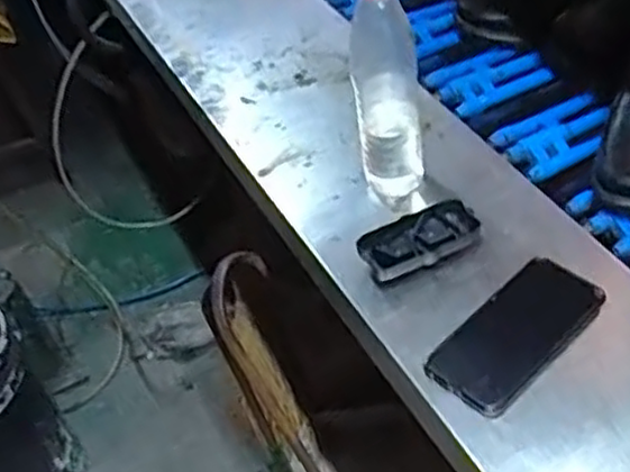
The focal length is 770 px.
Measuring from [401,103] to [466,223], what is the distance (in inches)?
5.15

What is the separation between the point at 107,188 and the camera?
1.765 m

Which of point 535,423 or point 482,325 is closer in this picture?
point 535,423

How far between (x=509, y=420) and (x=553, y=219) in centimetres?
23.9

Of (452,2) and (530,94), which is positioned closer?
(530,94)

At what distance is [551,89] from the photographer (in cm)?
95.9

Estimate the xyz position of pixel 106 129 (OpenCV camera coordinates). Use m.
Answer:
(-0.396, -0.198, 1.602)

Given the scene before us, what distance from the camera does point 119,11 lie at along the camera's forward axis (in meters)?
1.150

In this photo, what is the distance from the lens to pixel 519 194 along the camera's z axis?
0.763m

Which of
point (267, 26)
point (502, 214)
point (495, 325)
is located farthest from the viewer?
point (267, 26)

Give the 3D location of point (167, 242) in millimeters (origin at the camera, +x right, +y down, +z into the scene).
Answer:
(-338, 21, 1889)

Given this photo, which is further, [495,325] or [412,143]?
[412,143]

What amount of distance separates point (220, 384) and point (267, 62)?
82.0 centimetres

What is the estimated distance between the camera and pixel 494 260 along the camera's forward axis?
0.704 meters

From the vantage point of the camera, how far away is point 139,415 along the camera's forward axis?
161.8cm

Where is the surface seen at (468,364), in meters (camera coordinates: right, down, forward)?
(0.127, 0.106, 0.616)

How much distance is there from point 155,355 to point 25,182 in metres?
0.799

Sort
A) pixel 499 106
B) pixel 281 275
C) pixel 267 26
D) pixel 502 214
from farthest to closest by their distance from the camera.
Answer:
1. pixel 281 275
2. pixel 267 26
3. pixel 499 106
4. pixel 502 214

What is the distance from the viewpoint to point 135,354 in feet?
5.476

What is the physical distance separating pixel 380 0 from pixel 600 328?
333 millimetres

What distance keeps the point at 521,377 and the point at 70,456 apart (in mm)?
1057

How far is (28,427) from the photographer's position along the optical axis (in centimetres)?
137.3

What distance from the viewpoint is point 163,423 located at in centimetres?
161.2
